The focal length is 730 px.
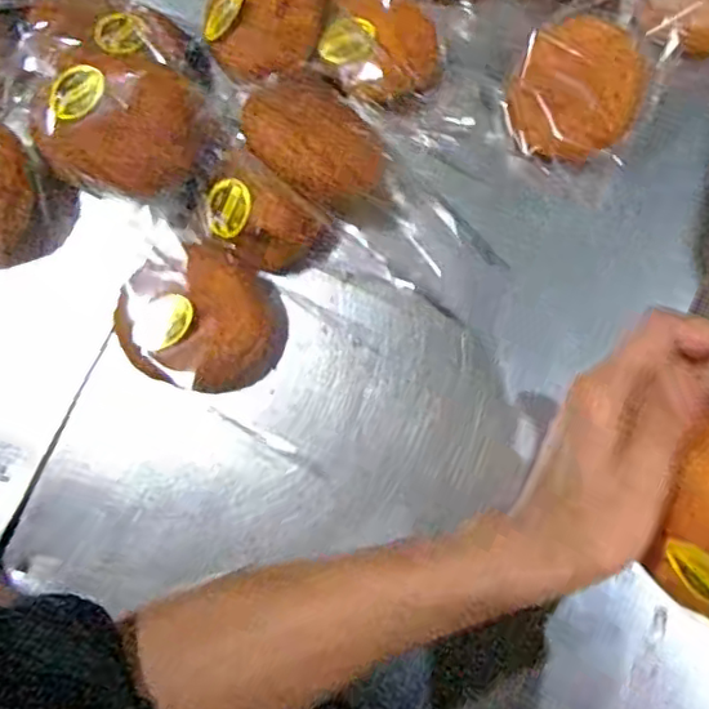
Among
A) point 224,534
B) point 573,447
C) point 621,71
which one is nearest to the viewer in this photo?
point 573,447

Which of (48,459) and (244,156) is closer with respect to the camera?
(244,156)

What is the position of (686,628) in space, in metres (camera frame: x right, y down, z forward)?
(0.208, 0.169, 0.461)

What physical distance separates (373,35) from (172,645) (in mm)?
388

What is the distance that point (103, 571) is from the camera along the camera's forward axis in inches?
20.16

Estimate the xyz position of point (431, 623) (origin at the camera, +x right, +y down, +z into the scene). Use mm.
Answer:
(35, 115, 333)

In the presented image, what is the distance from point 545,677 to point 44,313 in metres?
0.414

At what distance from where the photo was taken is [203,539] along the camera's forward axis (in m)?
0.508

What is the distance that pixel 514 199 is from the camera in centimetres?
51.0

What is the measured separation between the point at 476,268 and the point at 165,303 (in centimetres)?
21.1

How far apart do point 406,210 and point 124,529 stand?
0.931 ft

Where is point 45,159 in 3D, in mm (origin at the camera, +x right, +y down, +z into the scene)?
(-213, -137, 517)

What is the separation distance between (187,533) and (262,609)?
16.5 cm

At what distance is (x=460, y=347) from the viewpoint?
50.2cm

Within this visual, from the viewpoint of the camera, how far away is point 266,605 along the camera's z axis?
0.359m

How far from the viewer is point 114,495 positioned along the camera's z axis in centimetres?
51.8

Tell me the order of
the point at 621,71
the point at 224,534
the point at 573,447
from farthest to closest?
the point at 224,534 > the point at 621,71 > the point at 573,447

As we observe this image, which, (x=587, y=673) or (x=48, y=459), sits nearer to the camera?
(x=587, y=673)

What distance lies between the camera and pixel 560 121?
0.476 metres

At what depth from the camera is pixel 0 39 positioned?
1.797 feet

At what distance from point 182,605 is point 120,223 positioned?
269 millimetres

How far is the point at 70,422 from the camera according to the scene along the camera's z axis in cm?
53.1

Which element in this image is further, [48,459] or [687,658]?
[48,459]
